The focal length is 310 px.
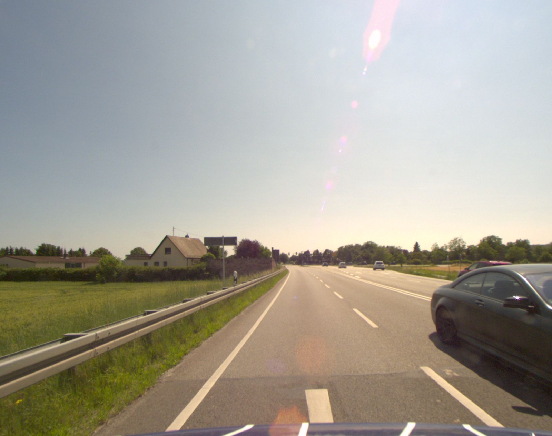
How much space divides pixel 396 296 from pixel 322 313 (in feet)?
19.0

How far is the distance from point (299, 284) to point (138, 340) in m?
19.3

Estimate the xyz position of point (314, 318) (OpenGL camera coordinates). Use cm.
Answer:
(118, -304, -916)

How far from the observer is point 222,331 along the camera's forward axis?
7.77 m

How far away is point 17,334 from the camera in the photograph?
34.4ft

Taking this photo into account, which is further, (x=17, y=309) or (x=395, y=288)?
(x=17, y=309)

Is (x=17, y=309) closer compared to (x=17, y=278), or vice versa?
(x=17, y=309)

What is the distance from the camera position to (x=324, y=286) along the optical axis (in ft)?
69.3

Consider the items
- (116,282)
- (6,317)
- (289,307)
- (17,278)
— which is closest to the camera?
(289,307)

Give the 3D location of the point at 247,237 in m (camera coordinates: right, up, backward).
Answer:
(-5.82, -4.25, -66.99)

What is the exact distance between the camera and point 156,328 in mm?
5517

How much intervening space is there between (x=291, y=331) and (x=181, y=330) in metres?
2.54

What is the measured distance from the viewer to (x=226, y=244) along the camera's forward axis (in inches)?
569

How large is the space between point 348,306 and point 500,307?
653 cm

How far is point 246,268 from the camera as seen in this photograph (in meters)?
40.9

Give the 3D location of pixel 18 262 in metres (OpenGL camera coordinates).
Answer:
(-49.82, -9.04, -65.67)

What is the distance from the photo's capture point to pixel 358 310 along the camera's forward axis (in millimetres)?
10270

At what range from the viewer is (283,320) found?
29.0 ft

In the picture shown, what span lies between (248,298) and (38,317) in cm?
896

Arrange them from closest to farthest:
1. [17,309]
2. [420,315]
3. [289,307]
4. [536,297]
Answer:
[536,297], [420,315], [289,307], [17,309]

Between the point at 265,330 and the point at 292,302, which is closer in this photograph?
the point at 265,330

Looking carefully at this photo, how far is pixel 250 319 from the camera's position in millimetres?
9503

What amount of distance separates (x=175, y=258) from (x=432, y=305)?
2409 inches
